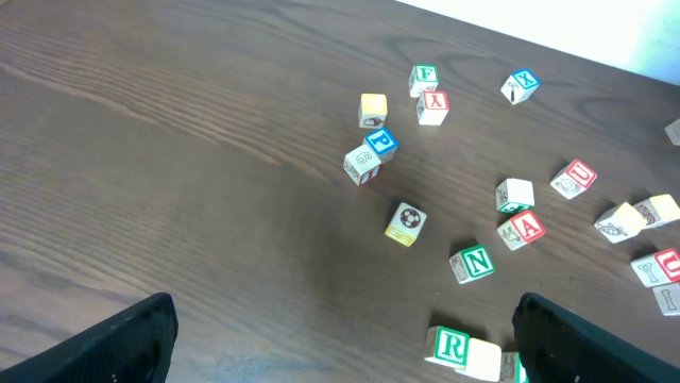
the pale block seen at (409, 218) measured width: 3 centimetres
